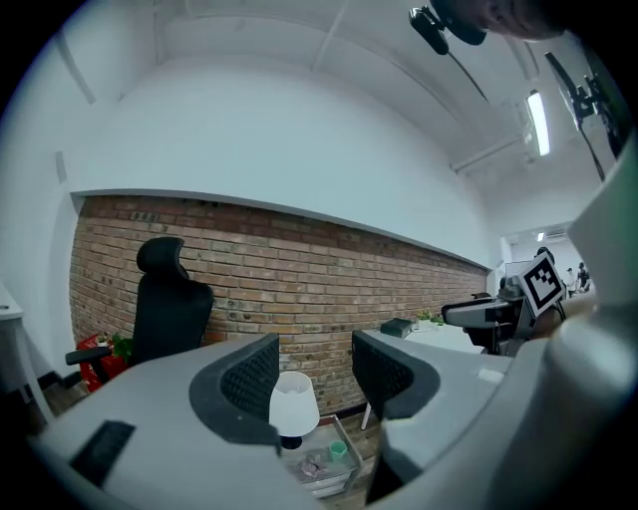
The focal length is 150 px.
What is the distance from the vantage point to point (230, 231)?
0.751 m

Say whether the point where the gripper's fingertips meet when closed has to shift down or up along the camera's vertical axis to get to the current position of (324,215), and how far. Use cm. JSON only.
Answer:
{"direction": "up", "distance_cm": 27.4}

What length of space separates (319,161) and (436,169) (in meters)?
1.604

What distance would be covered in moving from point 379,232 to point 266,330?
0.924 metres

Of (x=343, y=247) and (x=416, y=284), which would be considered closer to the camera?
(x=343, y=247)

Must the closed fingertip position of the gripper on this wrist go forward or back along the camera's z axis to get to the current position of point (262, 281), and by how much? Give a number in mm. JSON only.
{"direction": "forward", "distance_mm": 668}

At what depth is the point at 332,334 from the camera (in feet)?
2.858

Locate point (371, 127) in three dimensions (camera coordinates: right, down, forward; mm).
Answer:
(483, -1179, 1095)

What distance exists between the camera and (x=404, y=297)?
1.115 metres

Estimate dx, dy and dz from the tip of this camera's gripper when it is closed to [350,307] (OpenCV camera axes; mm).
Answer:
(197, 282, 825)

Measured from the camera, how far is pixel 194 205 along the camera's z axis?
27.28 inches

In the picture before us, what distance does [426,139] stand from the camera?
1.498 m

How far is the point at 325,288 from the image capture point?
0.894 meters

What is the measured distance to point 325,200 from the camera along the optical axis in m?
0.810

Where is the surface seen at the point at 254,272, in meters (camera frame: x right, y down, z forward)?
(-0.341, 0.091, 0.770)

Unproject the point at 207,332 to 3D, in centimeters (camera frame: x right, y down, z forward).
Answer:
(-58.0, 40.4, 63.9)

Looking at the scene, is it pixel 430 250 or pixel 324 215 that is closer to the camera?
pixel 324 215

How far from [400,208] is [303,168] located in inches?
29.56

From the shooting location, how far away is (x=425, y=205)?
46.25 inches

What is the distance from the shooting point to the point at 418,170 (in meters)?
1.238

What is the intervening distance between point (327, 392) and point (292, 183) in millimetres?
1325

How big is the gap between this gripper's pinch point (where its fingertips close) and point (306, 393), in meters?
0.552

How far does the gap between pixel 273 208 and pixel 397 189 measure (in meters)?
0.941

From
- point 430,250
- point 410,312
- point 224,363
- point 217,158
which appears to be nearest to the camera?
point 224,363

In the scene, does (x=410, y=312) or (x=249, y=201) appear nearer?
(x=249, y=201)

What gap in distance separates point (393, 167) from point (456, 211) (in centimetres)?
114.7

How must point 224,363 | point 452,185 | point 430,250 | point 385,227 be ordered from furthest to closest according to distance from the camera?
1. point 452,185
2. point 430,250
3. point 385,227
4. point 224,363
